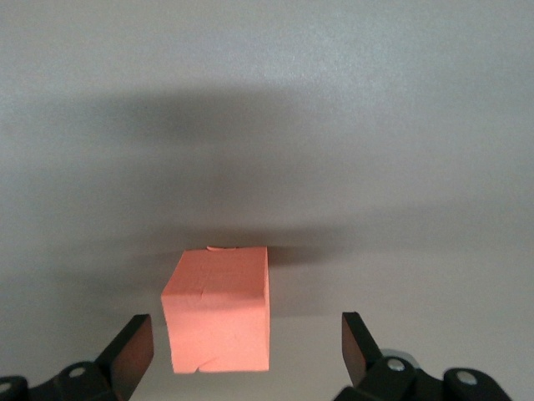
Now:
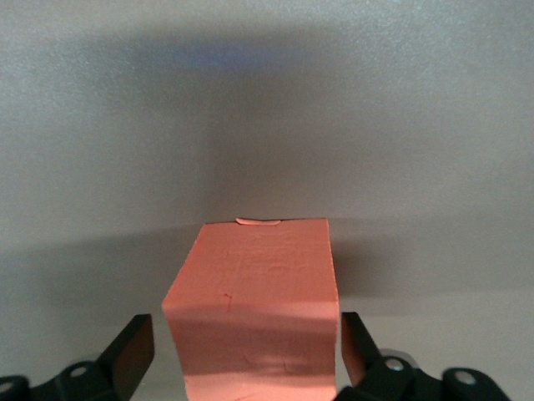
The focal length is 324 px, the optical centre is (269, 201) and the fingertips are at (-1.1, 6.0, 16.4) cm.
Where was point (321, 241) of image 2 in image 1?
[260, 259]
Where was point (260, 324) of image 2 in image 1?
[220, 308]
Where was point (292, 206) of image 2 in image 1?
[244, 237]
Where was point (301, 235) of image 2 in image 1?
[250, 255]
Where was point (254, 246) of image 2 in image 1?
[218, 263]
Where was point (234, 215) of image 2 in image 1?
[206, 244]
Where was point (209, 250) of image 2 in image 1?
[189, 265]
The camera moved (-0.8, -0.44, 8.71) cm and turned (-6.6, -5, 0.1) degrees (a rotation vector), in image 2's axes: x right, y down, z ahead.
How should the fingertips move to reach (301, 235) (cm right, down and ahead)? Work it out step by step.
Same point in image 1: (250, 255)
Lens distortion: small
With the camera's turn undone = (250, 255) rotated by (6.6, 5, -0.1) degrees = (278, 217)
Parallax in x = 278 - 301 = -23 px
Pixels from centre = 278 - 269 = 9 px
Depth = (focal length * move right - pixels from centre * move ahead) / parallax = (324 * (-0.8) - 9 * 8.71) / (-23) = (-259.2 - 78.39) / (-23) = -337.59 / (-23) = 14.7 cm
Right of the camera = (x - centre x) * depth / focal length = (301 - 269) * 14.7 / 324 = 1.5 cm
Down from the camera = (y - centre y) * depth / focal length = (235 - 201) * 14.7 / 324 = 1.5 cm
Offset = (right, down, depth) - fingertips = (1.5, 1.5, 14.7) - (-1.1, 6.0, 16.4) = (2.6, -4.5, -1.7) cm
If I closed now, would that point be between the fingertips? no
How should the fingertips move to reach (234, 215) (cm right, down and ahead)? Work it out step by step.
Same point in image 1: (206, 244)
Lens distortion: small
With the camera's turn undone = (206, 244) rotated by (6.6, 5, -0.1) degrees = (235, 206)
Parallax in y = 206 - 215 = -9 px, too small to triangulate
Estimated depth ≈ 16.1 cm
Right of the camera = (x - centre x) * depth / focal length = (234 - 269) * 16.1 / 324 = -1.7 cm
Down from the camera = (y - centre y) * depth / focal length = (215 - 201) * 16.1 / 324 = 0.7 cm
Offset = (right, down, depth) - fingertips = (-1.7, 0.7, 16.1) - (-1.1, 6.0, 16.4) = (-0.6, -5.3, -0.3) cm
If I closed now, would that point be between the fingertips? no
